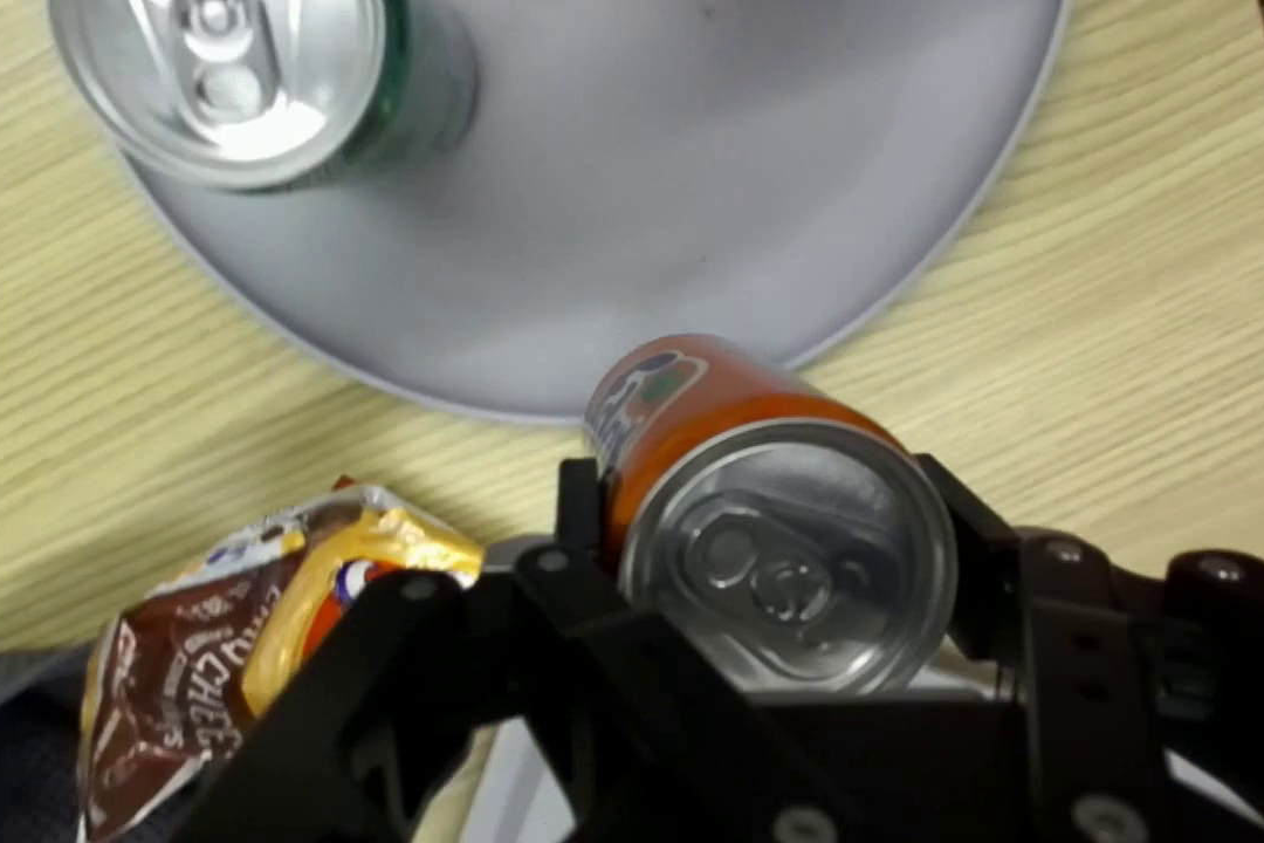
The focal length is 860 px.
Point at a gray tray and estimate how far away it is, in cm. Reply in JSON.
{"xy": [721, 168], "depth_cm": 24.6}
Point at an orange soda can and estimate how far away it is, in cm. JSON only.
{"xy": [778, 528], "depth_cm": 14.1}
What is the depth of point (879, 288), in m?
0.250
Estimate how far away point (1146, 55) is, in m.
0.245
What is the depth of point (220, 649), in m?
0.223
